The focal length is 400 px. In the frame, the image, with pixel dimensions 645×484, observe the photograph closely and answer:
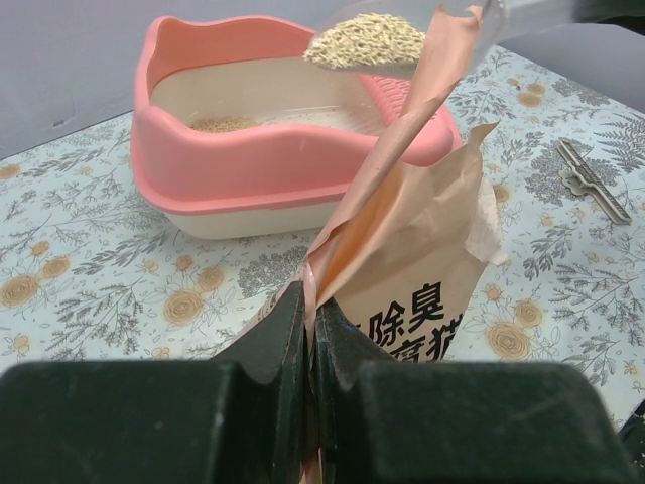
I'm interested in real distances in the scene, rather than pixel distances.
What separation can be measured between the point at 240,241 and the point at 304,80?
271 millimetres

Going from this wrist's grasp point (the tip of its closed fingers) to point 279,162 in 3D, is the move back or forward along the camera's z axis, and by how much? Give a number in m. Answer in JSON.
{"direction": "forward", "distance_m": 0.217}

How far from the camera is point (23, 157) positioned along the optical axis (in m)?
0.549

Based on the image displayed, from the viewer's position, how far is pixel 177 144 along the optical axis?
341mm

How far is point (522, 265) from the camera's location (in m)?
0.438

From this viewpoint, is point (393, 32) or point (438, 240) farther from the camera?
point (393, 32)

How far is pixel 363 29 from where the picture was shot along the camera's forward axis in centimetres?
24.5

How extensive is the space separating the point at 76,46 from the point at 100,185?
20.9cm

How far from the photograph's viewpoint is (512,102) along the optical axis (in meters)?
0.632

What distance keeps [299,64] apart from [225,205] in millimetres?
289

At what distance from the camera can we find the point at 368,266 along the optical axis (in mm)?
132

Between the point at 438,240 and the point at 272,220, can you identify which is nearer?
the point at 438,240

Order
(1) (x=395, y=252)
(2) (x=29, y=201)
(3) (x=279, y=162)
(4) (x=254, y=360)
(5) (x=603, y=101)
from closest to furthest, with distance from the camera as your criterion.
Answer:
1. (4) (x=254, y=360)
2. (1) (x=395, y=252)
3. (3) (x=279, y=162)
4. (2) (x=29, y=201)
5. (5) (x=603, y=101)

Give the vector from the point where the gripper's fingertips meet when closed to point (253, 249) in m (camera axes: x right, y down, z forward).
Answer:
(-0.068, -0.014, 0.301)

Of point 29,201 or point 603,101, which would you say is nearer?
point 29,201

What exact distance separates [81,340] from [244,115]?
377 millimetres

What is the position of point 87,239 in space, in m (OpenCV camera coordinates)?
(-0.267, -0.007, 0.461)

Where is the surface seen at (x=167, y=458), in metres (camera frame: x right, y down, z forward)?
(-0.012, 0.017, 0.031)

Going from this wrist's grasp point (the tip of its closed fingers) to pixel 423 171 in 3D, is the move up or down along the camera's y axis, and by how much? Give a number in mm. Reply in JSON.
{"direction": "up", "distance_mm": 43}

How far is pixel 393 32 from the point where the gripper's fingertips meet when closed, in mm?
186

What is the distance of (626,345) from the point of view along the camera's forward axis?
0.380 metres

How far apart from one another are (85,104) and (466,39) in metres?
0.639

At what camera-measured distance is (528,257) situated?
44.5 centimetres

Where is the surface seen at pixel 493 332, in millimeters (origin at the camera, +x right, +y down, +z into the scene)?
(177, 86, 389)

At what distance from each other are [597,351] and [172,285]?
0.431 meters

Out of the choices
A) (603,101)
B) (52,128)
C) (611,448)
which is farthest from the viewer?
(603,101)

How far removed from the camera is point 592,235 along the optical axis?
1.520 feet
